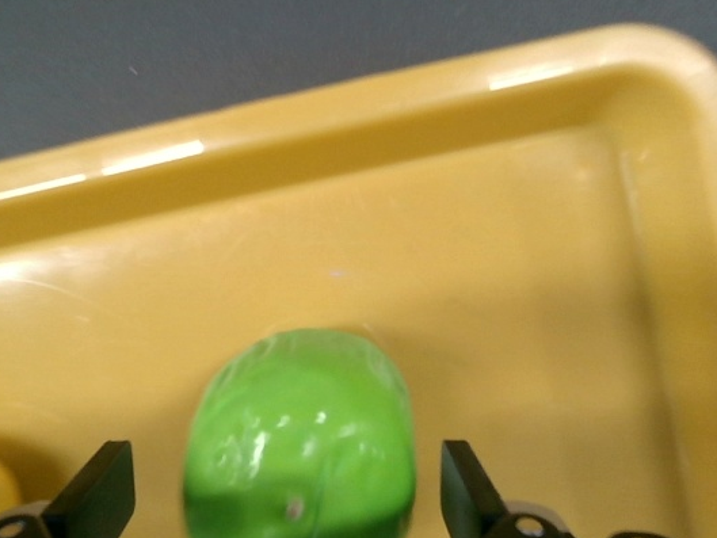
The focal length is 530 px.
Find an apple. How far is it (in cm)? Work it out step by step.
Position in the image: (301, 476)
Endpoints: (185, 463), (415, 463)
Apparent size = 415 - 185 = 230 px
Actual size ≈ 5.9 cm
Distance = focal length * actual size / apparent size = 530 * 5.9 / 230 = 13.6 cm
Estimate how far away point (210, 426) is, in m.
0.134
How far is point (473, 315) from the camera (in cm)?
19.2
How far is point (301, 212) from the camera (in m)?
0.195
